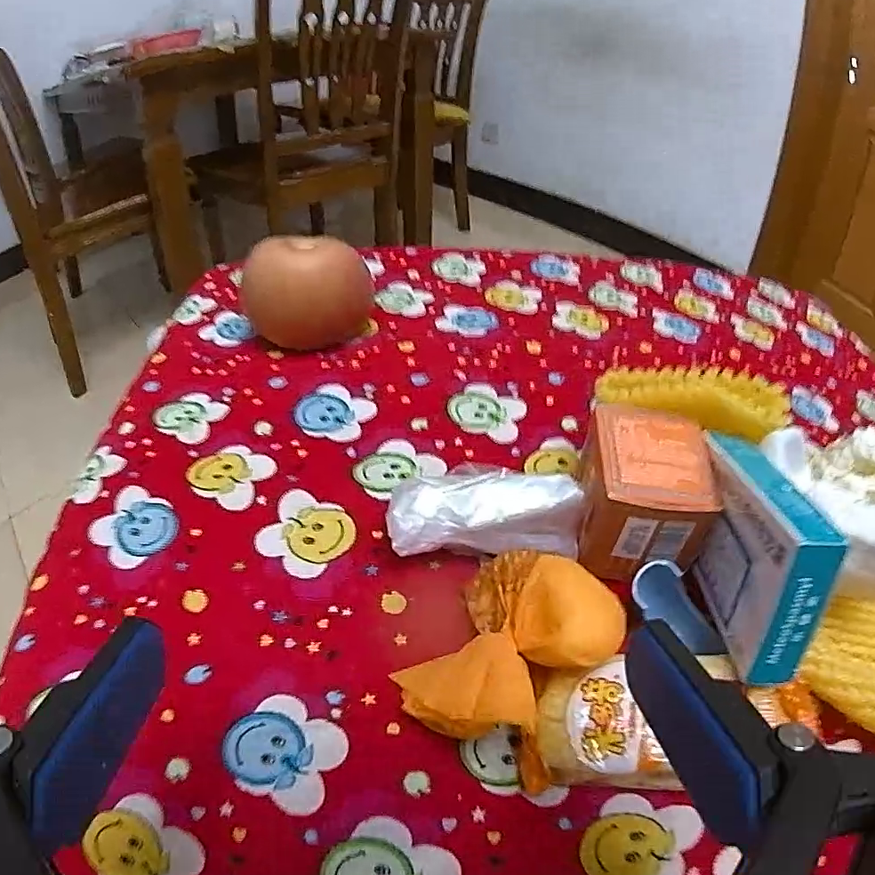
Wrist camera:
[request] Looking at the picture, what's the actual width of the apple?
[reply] 7.5cm
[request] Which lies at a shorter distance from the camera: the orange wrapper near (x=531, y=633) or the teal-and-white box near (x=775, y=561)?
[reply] the teal-and-white box
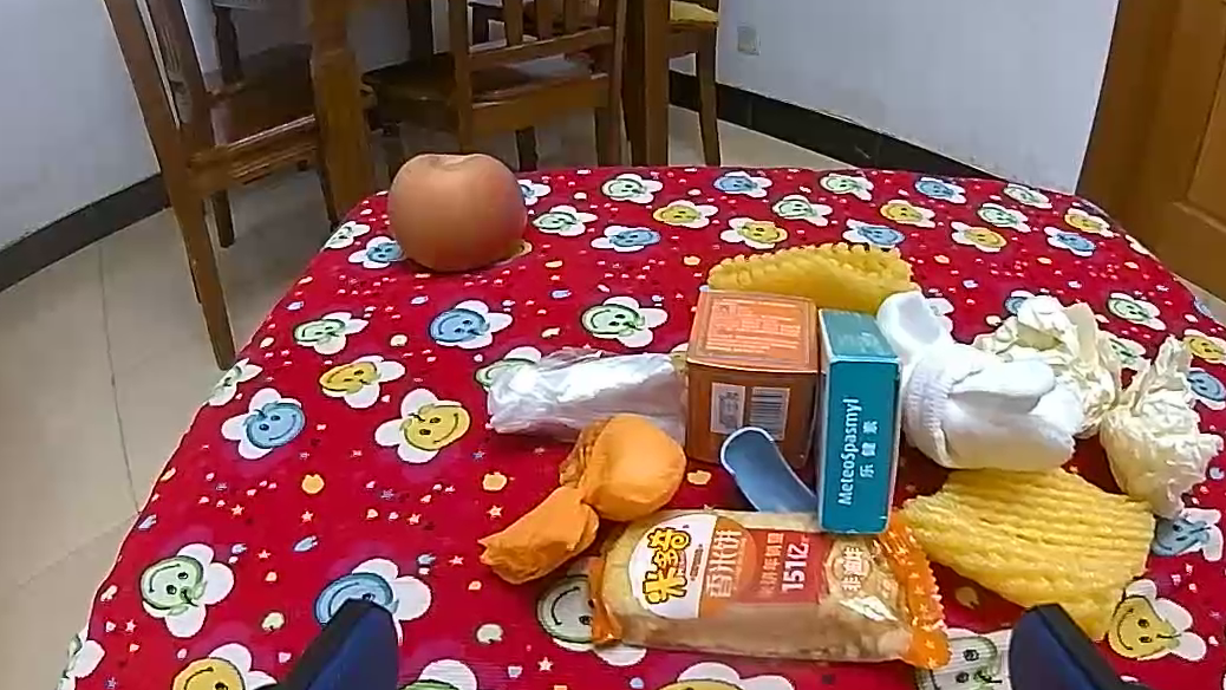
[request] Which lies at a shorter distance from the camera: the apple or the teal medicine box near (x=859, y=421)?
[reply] the teal medicine box
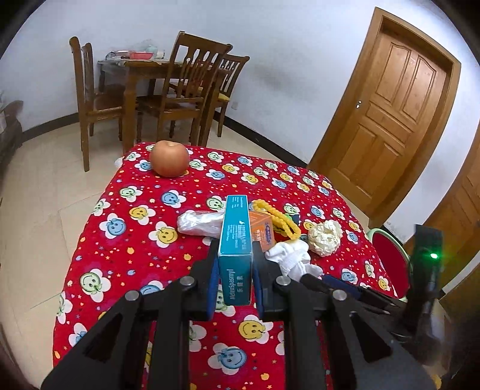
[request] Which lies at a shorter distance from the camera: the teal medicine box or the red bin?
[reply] the teal medicine box
